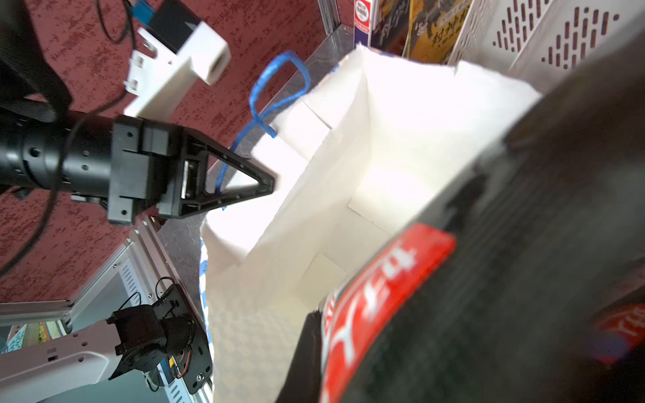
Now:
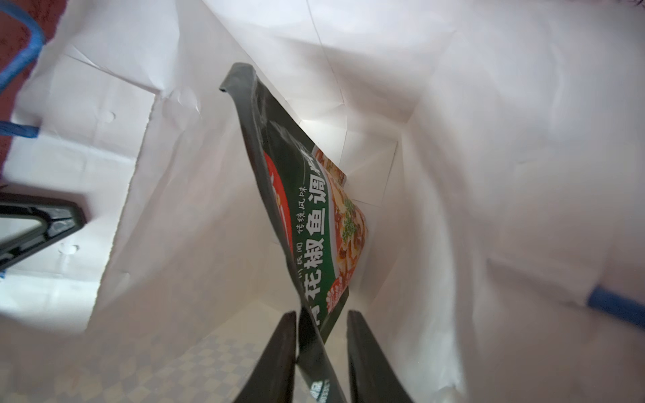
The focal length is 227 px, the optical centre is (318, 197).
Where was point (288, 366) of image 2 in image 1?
on the gripper
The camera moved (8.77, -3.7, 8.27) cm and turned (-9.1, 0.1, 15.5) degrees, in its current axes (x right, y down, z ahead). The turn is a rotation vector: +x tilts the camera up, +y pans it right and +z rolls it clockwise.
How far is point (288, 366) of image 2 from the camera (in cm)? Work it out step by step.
Same point in image 1: it moves with the camera, so can't triangulate
Estimated depth ≈ 7.0 cm
